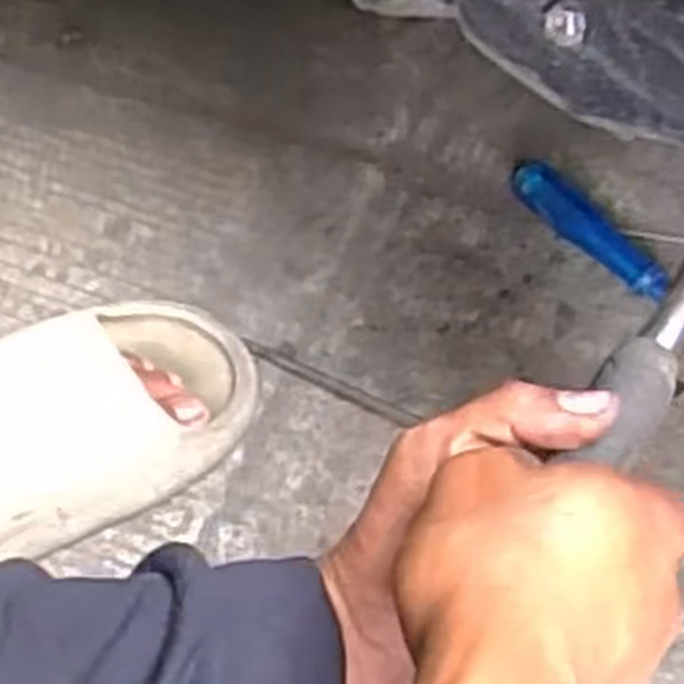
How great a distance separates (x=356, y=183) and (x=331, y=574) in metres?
0.426

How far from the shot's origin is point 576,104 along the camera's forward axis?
42.6 centimetres

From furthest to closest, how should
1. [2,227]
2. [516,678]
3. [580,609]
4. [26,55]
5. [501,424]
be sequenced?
[26,55] > [2,227] > [501,424] > [580,609] > [516,678]

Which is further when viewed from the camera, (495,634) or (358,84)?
(358,84)

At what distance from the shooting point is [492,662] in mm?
260

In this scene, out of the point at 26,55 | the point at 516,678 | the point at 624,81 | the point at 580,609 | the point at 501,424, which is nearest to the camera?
the point at 516,678

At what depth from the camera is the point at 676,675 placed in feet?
1.905

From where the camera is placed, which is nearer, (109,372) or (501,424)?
(501,424)

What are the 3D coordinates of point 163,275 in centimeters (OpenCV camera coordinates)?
(-10.6, -4.0, 72.0)

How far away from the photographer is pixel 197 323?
669mm

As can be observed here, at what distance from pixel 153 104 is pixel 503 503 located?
54.5cm

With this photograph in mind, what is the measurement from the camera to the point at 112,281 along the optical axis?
2.366 feet

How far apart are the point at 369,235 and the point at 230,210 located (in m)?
0.087

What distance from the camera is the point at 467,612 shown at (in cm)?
27.7

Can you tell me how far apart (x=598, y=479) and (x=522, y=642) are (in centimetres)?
6.4

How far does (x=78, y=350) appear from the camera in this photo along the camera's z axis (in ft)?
2.109

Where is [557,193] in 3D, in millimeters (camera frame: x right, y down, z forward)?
(129, -89, 713)

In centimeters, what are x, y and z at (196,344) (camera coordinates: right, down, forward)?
(-8.1, 0.2, 66.6)

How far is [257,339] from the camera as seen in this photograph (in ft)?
2.252

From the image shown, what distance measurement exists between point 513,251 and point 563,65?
29.9 centimetres

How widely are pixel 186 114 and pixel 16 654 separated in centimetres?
53.3

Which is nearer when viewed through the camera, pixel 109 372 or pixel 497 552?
pixel 497 552

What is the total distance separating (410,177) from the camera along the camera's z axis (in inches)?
29.60
